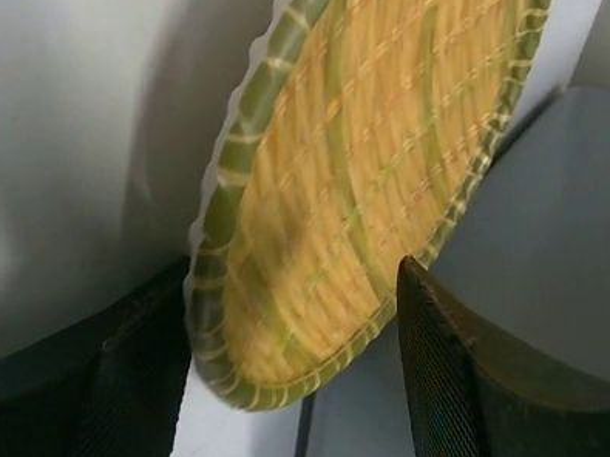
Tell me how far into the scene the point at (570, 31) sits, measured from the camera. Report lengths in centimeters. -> The point at (570, 31) sits about 37.7 centimeters away.
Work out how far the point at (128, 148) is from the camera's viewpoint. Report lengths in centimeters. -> Depth: 11.3 centimeters.
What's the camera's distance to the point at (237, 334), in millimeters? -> Close to 156 millimeters.
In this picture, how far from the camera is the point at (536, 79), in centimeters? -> It's roughly 35.2 centimeters from the lens.
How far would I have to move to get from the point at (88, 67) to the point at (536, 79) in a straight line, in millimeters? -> The distance is about 314 millimeters.
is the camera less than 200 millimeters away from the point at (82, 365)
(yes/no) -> Yes
